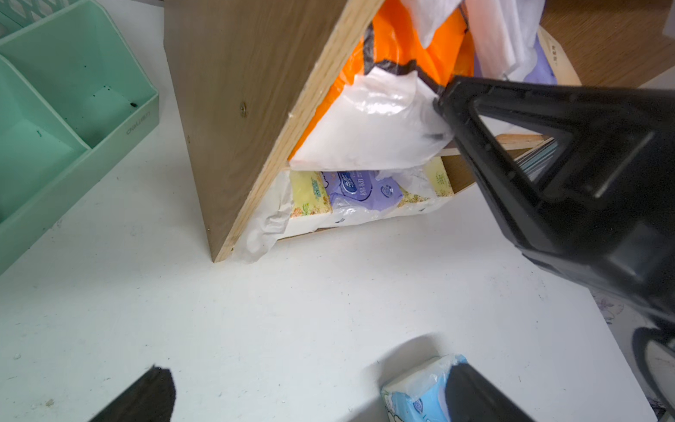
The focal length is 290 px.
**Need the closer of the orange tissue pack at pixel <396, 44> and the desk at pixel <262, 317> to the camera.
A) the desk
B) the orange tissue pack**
B

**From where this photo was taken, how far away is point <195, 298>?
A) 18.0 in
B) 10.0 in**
B

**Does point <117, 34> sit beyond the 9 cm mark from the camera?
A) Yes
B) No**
A

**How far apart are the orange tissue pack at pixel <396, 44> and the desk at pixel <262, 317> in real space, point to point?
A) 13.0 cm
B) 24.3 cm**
B

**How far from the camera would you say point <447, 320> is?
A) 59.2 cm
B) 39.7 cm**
B

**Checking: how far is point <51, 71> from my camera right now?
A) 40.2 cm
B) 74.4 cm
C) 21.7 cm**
C

